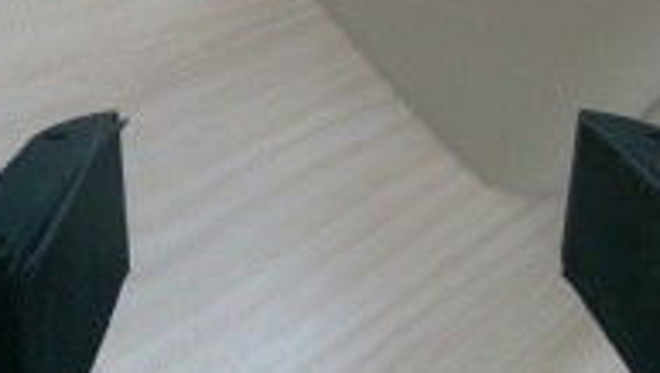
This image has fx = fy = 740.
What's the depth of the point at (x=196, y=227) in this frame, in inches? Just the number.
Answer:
9.0
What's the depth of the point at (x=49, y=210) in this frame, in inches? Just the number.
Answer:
3.0
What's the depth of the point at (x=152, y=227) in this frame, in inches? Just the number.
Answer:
8.9
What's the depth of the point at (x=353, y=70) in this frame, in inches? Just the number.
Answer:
11.0
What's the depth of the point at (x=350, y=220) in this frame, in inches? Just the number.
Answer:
9.6
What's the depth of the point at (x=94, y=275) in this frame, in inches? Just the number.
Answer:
3.5
